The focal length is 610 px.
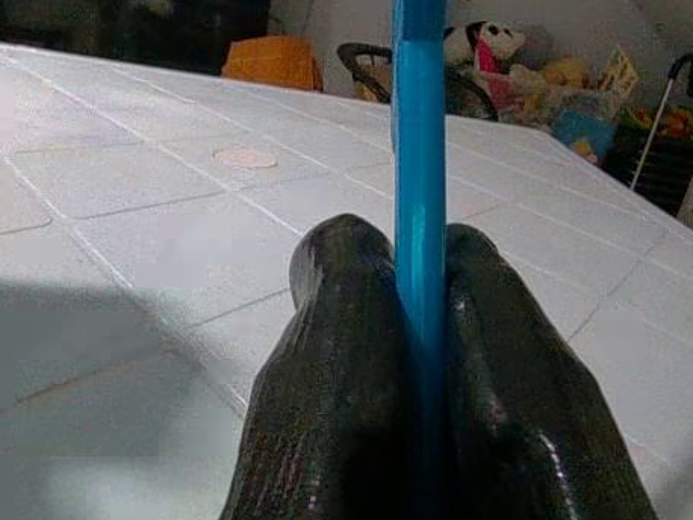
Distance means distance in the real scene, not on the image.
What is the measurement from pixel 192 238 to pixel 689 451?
263mm

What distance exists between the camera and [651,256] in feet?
1.614

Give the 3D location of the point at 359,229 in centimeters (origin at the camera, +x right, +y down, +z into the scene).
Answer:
(0.2, -0.4, 8.7)

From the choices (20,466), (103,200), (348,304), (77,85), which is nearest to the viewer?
(348,304)

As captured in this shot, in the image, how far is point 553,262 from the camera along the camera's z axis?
1.447ft

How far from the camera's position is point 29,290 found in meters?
0.266

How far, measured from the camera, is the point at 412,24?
0.256 ft

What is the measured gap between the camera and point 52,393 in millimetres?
211

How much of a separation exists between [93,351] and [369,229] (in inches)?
7.22

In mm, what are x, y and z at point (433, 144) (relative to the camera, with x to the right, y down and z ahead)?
(11, -15, 79)

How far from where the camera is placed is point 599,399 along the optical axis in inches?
2.55

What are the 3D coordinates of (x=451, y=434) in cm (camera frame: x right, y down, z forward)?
(1.2, 1.9, 6.8)

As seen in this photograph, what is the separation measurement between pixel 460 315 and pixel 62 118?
51.8cm

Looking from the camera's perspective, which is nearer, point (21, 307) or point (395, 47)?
point (395, 47)

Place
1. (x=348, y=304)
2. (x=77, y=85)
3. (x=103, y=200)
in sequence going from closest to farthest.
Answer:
(x=348, y=304)
(x=103, y=200)
(x=77, y=85)

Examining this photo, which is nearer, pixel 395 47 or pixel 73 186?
pixel 395 47

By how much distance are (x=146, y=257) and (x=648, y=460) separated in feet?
0.811

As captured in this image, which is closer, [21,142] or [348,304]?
[348,304]

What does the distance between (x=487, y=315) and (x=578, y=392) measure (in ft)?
0.042

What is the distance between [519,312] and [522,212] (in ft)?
1.594

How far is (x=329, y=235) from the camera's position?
0.288 ft

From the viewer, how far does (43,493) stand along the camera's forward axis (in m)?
0.174

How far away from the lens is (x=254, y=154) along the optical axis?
51.8 cm
